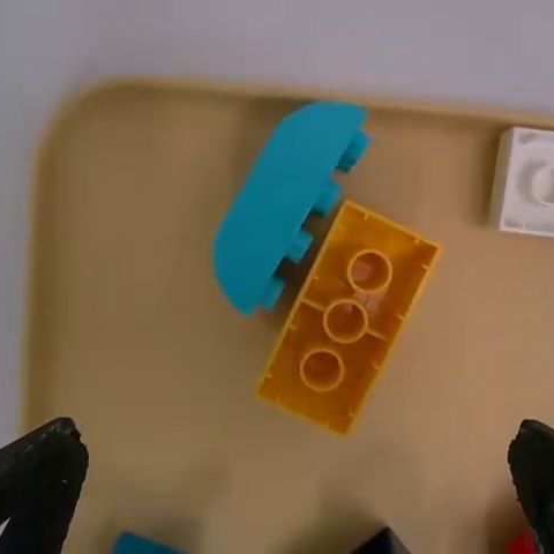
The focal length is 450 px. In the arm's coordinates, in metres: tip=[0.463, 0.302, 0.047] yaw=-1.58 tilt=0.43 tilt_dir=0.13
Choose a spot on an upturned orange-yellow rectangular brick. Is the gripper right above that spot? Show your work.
Upturned orange-yellow rectangular brick: at (346, 322)
Spot straight below the gripper: (304, 389)
Offset right in the image: about 0.013 m
Offset up in the image: about 0.021 m
Image right, in the arm's axes = (cos(yaw), sin(yaw)) = (cos(-1.58), sin(-1.58)) = (-0.009, -1.000)
Image up, in the arm's axes = (-sin(yaw), cos(yaw)) = (1.000, -0.009)
Move = offset right * image right + offset up * image up = 0.013 * (-0.009, -1.000) + 0.021 * (1.000, -0.009) = (0.021, -0.013) m
New position = tip + move = (0.463, 0.302) + (0.021, -0.013) = (0.484, 0.289) m
Distance to move = sqrt(0.021^2 + (-0.013)^2) = 0.025 m
Lined up (within 0.02 m)? 0.025 >= 0.02, so no
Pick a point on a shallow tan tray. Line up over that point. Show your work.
Shallow tan tray: at (146, 300)
Spot straight below the gripper: (304, 389)
Offset right in the image: about -0.056 m
Offset up in the image: about 0.026 m
Image right, in the arm's axes = (cos(yaw), sin(yaw)) = (cos(-1.58), sin(-1.58)) = (-0.009, -1.000)
Image up, in the arm's axes = (-sin(yaw), cos(yaw)) = (1.000, -0.009)
Move = offset right * image right + offset up * image up = -0.056 * (-0.009, -1.000) + 0.026 * (1.000, -0.009) = (0.027, 0.056) m
New position = tip + move = (0.463, 0.302) + (0.027, 0.056) = (0.490, 0.358) m
Distance to move = sqrt(0.027^2 + 0.056^2) = 0.062 m
Lined up before moving (within 0.02 m)? 0.062 >= 0.02, so no
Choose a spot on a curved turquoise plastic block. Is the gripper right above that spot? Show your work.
Curved turquoise plastic block: at (277, 208)
Spot straight below the gripper: (304, 389)
Offset right in the image: about -0.006 m
Offset up in the image: about 0.054 m
Image right, in the arm's axes = (cos(yaw), sin(yaw)) = (cos(-1.58), sin(-1.58)) = (-0.009, -1.000)
Image up, in the arm's axes = (-sin(yaw), cos(yaw)) = (1.000, -0.009)
Move = offset right * image right + offset up * image up = -0.006 * (-0.009, -1.000) + 0.054 * (1.000, -0.009) = (0.054, 0.006) m
New position = tip + move = (0.463, 0.302) + (0.054, 0.006) = (0.517, 0.308) m
Distance to move = sqrt(0.054^2 + 0.006^2) = 0.054 m
Lined up (within 0.02 m)? 0.054 >= 0.02, so no
